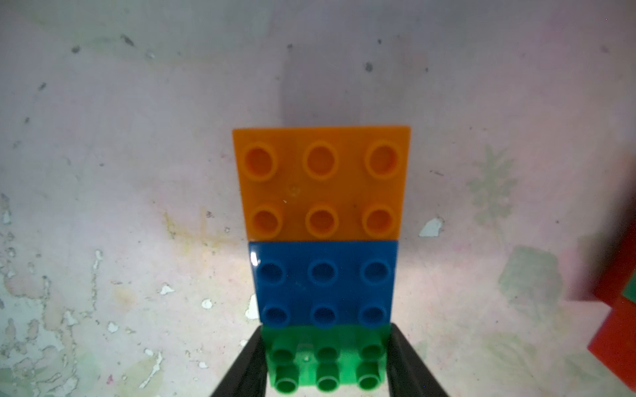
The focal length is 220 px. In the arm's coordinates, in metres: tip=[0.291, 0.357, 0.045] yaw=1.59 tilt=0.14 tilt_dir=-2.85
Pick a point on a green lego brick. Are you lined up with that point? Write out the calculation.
Green lego brick: pixel (325, 359)
Where the gripper would land: (322, 333)
Error right in the picture ≈ 0.002 m
Error up in the picture ≈ 0.005 m (measured in the arm's xy plane; from this camera angle, the point appears below the landing spot)
Picture right, in the arm's axes = (cos(yaw), sin(yaw)) = (cos(1.59), sin(1.59)) = (-0.019, 1.000)
Picture up, in the arm's axes = (-sin(yaw), cos(yaw)) = (-1.000, -0.019)
Move = error right × picture right + error up × picture up = 0.002 × (-0.019, 1.000) + 0.005 × (-1.000, -0.019) = (-0.005, 0.002) m
Target = tip + move = (0.291, 0.357) + (-0.005, 0.002) = (0.286, 0.359) m
Distance to move = √((-0.005)² + 0.002²) = 0.005 m
Lined up (within 0.02 m)? 0.005 < 0.02, so yes
